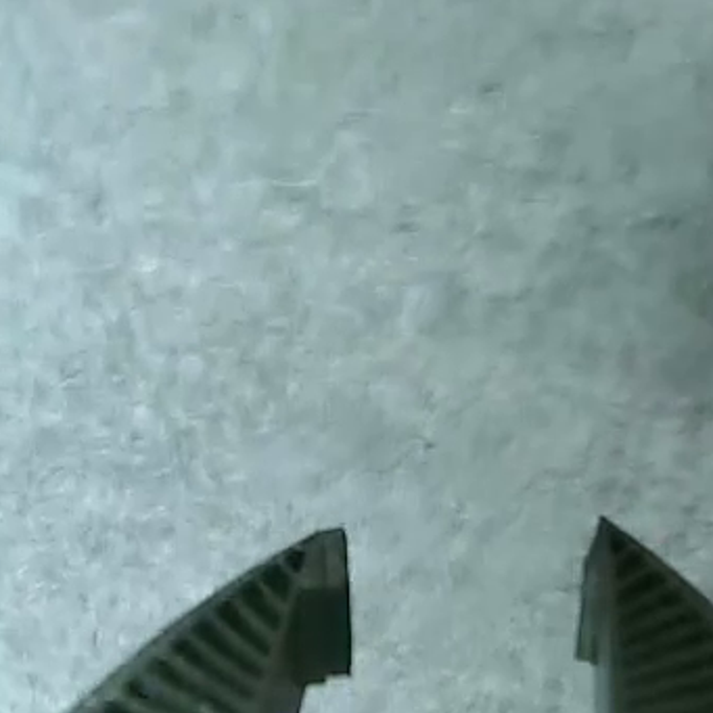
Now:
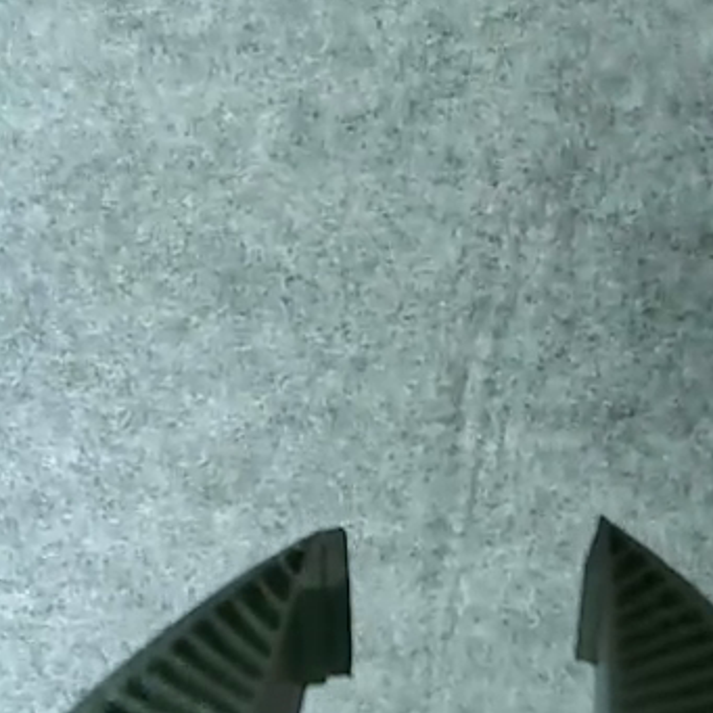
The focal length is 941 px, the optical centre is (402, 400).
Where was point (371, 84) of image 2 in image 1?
[517, 271]
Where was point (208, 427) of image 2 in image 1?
hidden
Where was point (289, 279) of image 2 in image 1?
[427, 444]
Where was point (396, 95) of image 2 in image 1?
[540, 283]
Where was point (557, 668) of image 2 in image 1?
out of view
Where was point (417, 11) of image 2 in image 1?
[565, 208]
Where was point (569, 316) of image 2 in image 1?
[692, 503]
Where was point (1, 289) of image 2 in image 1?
[153, 431]
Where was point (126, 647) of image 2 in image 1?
out of view
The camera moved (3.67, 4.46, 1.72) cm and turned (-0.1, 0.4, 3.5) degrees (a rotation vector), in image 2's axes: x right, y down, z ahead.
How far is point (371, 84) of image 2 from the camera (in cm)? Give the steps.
Same point in image 1: (517, 271)
Lens distortion: small
With the camera's turn undone = (517, 271) rotated by (0.1, -0.4, -3.5) degrees = (502, 263)
Shift in y = 263 - 84 = 179 px
Pixels from centre = 263 - 400 = -137 px
Depth = (focal length * move down - pixels from centre * move ahead) / shift = (941 * 4.46 - (-137) * 1.72) / 179 = (4196.86 - (-235.64)) / 179 = 4432.5 / 179 = 24.8 cm
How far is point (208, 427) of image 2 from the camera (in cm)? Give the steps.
Same point in image 1: hidden, so can't triangulate
Depth by eye ≈ 25.9 cm
